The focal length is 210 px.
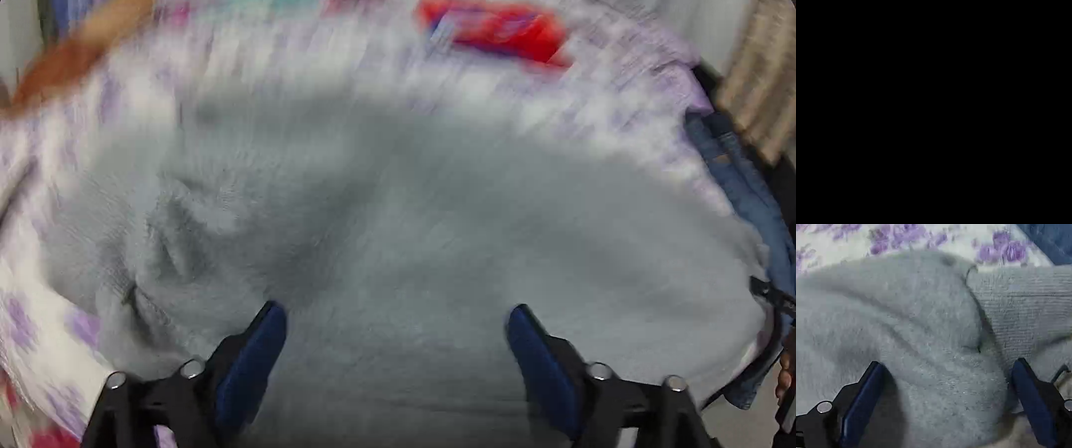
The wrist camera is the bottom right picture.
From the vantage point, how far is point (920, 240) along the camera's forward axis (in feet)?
0.657

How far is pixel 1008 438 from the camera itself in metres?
0.109

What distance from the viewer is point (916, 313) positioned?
0.402 feet

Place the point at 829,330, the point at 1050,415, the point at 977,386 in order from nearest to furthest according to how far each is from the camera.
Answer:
the point at 1050,415 → the point at 977,386 → the point at 829,330

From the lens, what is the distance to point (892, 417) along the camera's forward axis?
0.106m

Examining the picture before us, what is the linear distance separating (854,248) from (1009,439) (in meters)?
0.239

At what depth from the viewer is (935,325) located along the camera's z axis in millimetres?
117

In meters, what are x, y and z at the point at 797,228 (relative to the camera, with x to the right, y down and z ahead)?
(-0.272, -0.196, 0.313)

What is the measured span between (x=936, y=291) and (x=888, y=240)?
129 mm

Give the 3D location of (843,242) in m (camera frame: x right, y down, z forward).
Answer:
(-0.118, -0.115, 0.235)

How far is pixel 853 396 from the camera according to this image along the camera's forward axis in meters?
0.085

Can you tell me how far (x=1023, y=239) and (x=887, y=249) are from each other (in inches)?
5.38

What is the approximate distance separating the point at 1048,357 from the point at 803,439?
12.8cm

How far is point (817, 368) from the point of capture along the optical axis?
11.6cm

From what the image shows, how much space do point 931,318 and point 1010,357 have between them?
5.1 cm

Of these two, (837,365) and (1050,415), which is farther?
(837,365)

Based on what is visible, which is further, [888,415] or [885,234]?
[885,234]

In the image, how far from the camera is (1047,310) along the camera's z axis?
112mm

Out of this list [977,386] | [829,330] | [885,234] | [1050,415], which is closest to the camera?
[1050,415]

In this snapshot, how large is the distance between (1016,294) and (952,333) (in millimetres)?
44

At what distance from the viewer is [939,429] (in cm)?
10.3

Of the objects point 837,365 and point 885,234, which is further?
point 885,234

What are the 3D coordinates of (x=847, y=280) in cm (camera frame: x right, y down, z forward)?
(-6.3, -3.8, 14.1)
